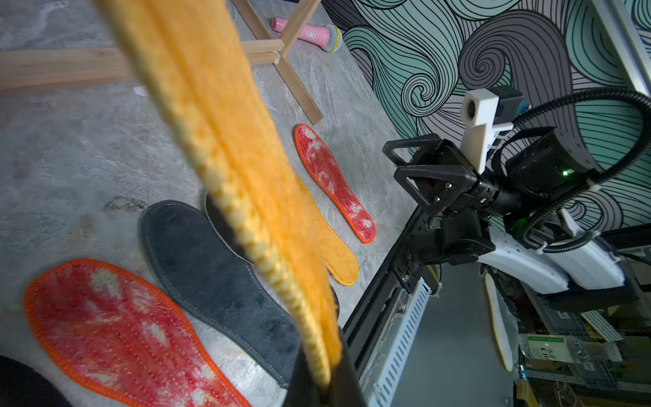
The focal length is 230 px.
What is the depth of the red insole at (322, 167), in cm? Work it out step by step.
True size: about 24.0 cm
Edges: (297, 126), (369, 242)
Apparent size = sqrt((369 - 297)^2 + (242 - 126)^2) = 137 px
Depth = focal length * true size / apparent size = 230 * 24.0 / 137 = 40.3 cm
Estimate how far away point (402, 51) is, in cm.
63.6
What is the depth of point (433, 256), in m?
0.46
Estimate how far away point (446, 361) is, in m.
0.46
